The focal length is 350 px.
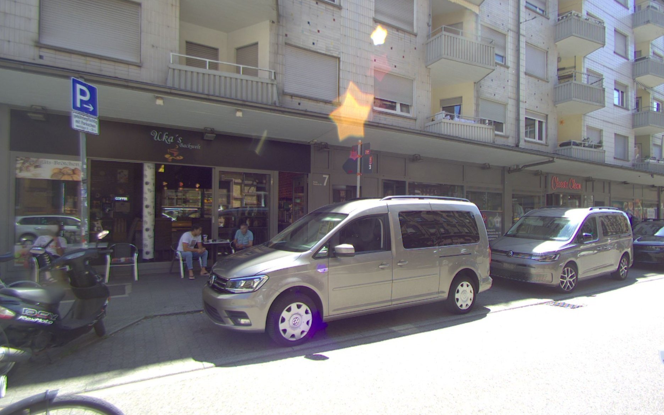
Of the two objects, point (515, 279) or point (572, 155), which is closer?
point (515, 279)

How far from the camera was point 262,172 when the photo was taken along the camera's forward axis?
9.65 meters

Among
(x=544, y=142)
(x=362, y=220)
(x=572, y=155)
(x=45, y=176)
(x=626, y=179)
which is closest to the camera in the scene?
(x=362, y=220)

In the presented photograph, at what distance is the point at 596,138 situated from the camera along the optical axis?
18.2 meters

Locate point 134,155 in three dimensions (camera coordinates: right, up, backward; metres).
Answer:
(-4.53, 1.15, -8.10)

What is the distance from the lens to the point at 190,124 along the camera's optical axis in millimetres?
8583

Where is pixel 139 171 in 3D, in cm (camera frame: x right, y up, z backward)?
(-687, 122, -1258)

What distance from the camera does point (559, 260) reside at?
740 cm

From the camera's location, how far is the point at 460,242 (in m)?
5.63

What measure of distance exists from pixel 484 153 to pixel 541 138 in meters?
5.74

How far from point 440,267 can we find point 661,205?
27.1m

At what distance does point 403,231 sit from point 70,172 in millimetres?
7070

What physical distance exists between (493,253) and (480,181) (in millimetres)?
8609

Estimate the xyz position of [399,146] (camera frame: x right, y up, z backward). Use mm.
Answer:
(2156, 1900, -11194)

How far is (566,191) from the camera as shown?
1806 cm

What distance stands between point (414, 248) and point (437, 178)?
8286mm

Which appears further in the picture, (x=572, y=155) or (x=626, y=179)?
(x=626, y=179)

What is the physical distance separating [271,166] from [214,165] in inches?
58.1

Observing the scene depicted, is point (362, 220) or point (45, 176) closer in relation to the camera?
point (362, 220)

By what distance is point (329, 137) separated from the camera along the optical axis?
998cm

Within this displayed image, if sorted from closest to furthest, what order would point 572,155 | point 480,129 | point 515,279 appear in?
point 515,279, point 480,129, point 572,155

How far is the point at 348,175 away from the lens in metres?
10.9

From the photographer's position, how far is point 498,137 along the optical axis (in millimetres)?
12192
